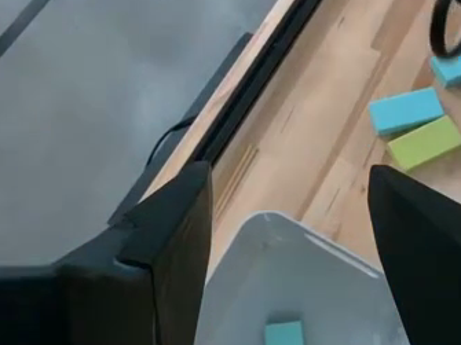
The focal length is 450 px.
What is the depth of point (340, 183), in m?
0.402
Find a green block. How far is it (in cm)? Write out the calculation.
Location: (435, 138)
Opposite edges: (394, 158), (456, 128)
Apparent span = √((456 − 394)² + (158 − 128)²) = 69 px
Actual span ≈ 6.1 cm
Depth = focal length × actual span ÷ apparent span = 450 × 6.1 ÷ 69 = 39.8 cm
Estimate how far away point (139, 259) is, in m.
0.063
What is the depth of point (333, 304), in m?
0.359
